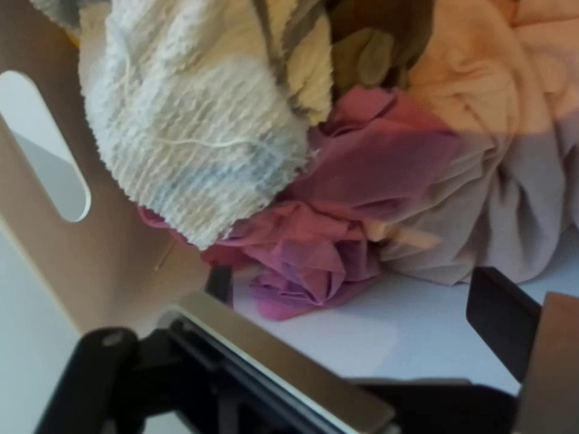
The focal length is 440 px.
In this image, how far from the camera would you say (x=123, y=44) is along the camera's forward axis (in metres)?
0.154

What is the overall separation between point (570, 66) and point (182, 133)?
203 mm

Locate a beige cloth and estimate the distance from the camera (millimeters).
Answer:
(491, 199), 260 millimeters

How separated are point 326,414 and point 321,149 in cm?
14.0

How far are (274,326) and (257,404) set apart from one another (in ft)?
0.706

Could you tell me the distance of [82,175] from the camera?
291mm

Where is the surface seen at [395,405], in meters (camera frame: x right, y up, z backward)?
(0.020, -0.035, -0.084)

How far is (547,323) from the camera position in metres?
0.111

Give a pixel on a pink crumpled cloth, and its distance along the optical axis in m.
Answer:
(312,253), 0.252 m

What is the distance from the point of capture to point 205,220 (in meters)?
0.184

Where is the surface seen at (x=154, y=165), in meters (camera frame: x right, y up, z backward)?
(-0.053, 0.020, -0.170)

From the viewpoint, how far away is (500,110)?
23.2 cm

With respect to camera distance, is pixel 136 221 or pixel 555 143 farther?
pixel 136 221

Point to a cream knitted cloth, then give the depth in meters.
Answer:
[194, 120], 0.161 meters

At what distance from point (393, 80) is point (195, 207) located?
11.0 centimetres

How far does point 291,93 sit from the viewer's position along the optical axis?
178 mm

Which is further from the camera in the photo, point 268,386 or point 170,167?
point 170,167

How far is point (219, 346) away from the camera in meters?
0.097

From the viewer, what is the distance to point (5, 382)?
430 millimetres

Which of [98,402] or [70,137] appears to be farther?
[70,137]
